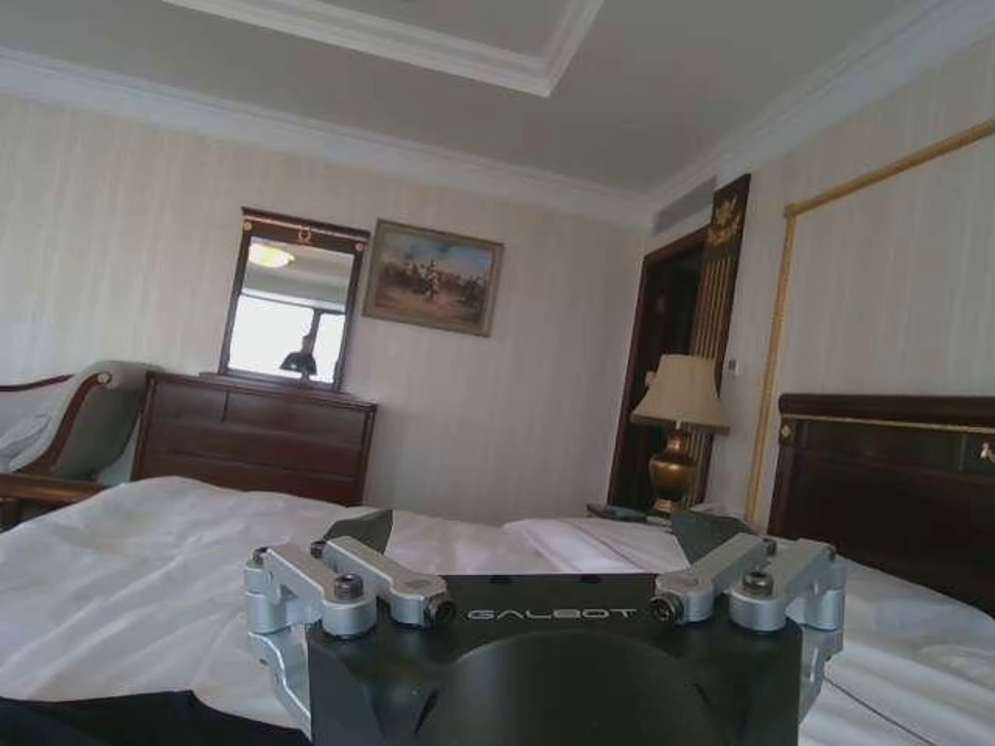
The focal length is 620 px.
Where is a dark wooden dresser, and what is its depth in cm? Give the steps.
Location: (240, 434)
Opposite edges: (142, 421), (367, 450)
Size in the image = √((367 - 142)² + (450 - 421)²) = 227 px
True size ≈ 108.7 cm
Distance = focal length · true size / size in the image = 620 · 108.7 / 227 = 296.9 cm
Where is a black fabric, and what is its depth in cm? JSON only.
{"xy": [164, 718], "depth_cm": 58.0}
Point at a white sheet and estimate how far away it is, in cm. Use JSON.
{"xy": [122, 583], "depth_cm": 92.4}
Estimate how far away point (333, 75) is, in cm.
294.4
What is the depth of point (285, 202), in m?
3.508
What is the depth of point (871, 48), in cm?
212.9
